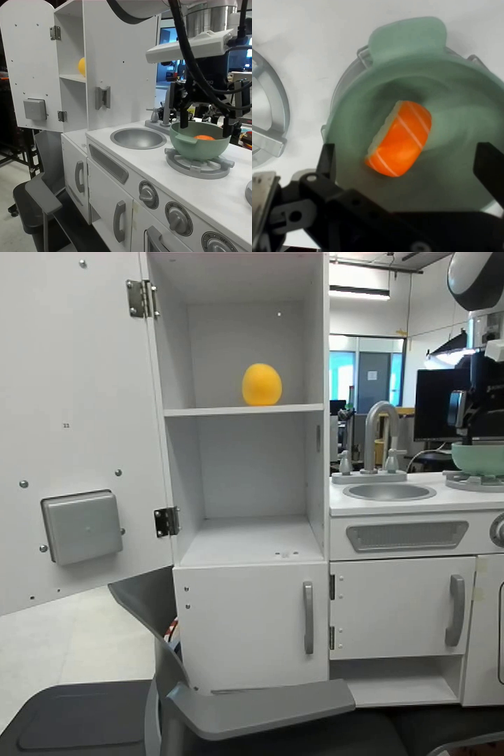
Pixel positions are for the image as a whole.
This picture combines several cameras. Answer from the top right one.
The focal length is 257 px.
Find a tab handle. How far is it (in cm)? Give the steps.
Location: (408, 40)
Edge pixels: (367, 46), (446, 32)
Size in the image = √((446 − 367)² + (46 − 32)²) = 80 px
Real size ≈ 3.8 cm
Depth = focal length × real size / size in the image = 257 × 3.8 / 80 = 12.2 cm
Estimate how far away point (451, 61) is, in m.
0.129
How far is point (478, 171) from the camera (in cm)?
15.8
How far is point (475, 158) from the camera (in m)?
0.162
